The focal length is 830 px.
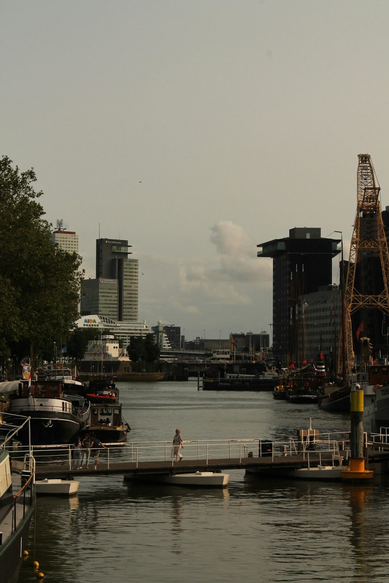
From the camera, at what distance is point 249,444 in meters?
67.9

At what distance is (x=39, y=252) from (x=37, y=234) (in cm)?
675

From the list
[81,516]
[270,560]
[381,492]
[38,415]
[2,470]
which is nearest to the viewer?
[2,470]

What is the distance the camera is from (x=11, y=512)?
23.6 m

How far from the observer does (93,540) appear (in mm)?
32125

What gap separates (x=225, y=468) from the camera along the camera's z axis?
151 ft

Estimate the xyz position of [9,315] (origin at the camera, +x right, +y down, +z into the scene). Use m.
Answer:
(-15.43, 1.97, 69.38)

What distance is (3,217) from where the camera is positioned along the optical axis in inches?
2908

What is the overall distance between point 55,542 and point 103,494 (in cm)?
1162

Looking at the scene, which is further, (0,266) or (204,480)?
(0,266)

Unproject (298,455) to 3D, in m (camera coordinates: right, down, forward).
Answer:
(6.58, 10.33, 52.28)

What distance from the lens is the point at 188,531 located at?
111 feet

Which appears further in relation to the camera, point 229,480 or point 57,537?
point 229,480

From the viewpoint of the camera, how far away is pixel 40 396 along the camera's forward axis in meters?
68.8

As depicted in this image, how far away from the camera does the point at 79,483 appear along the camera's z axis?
148 feet

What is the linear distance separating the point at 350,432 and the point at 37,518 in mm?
18903

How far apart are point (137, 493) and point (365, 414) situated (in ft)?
129

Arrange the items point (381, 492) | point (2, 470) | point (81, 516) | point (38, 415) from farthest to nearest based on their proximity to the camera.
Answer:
point (38, 415)
point (381, 492)
point (81, 516)
point (2, 470)

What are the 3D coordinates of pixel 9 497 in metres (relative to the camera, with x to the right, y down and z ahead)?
(-5.43, 6.05, 24.31)

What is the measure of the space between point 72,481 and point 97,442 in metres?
8.08

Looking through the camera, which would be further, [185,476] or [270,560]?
[185,476]

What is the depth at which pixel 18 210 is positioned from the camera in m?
78.9

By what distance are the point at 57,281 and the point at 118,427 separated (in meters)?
15.7
